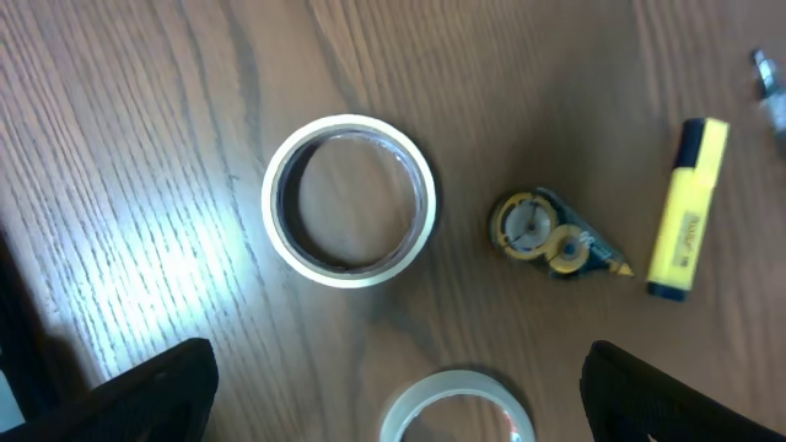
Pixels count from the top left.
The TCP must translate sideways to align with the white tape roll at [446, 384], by 3.0 cm to the right.
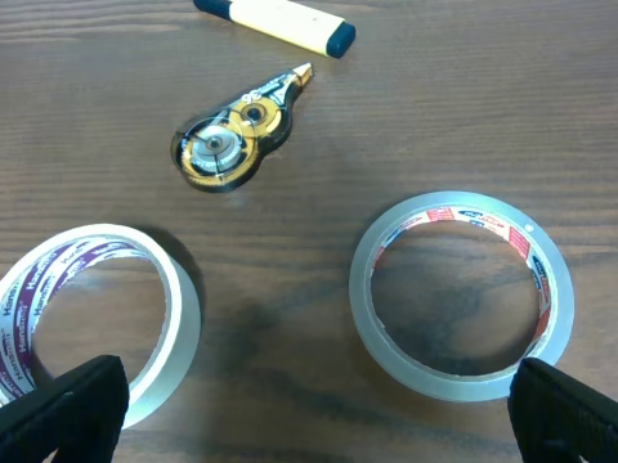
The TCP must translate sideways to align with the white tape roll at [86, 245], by 10.9 cm to the left.
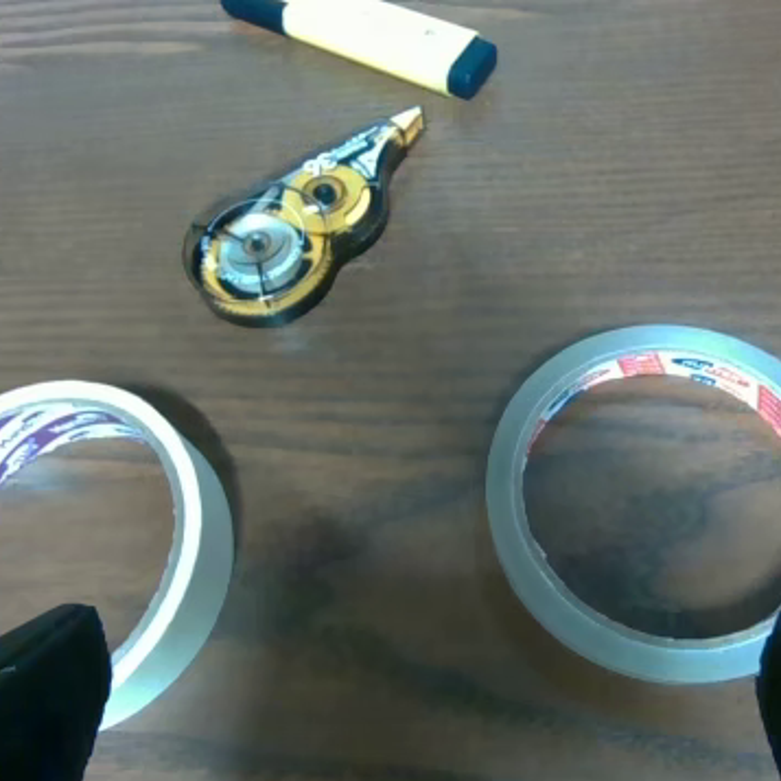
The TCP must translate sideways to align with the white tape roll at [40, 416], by 10.8 cm to the left.
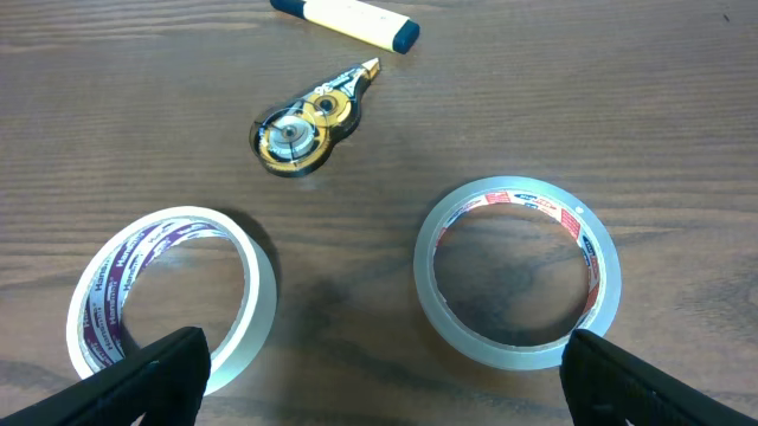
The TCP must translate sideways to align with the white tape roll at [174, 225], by 10.7 cm to the left.
